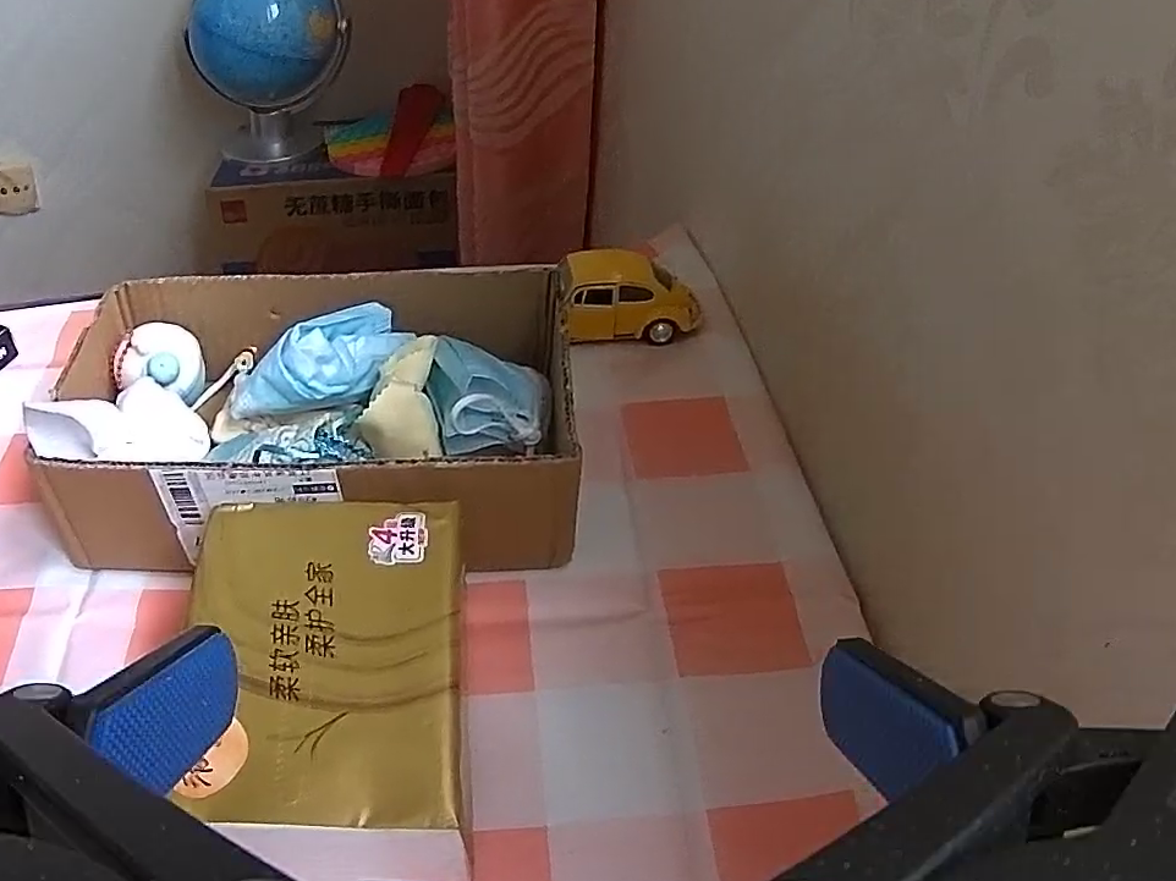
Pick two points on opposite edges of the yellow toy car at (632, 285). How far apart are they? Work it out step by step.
Real size ~ 4.8 cm
Edges: (631, 338), (634, 252)
Apparent size = sqrt((634 - 631)**2 + (338 - 252)**2) = 86 px
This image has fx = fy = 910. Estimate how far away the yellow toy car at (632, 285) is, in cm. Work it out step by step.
Depth = focal length * real size / apparent size = 910 * 4.8 / 86 = 50.8 cm
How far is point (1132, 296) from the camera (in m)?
0.20
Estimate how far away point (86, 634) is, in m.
0.35
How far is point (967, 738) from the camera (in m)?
0.09
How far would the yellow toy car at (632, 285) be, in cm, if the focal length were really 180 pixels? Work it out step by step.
Depth = focal length * real size / apparent size = 180 * 4.8 / 86 = 10.0 cm
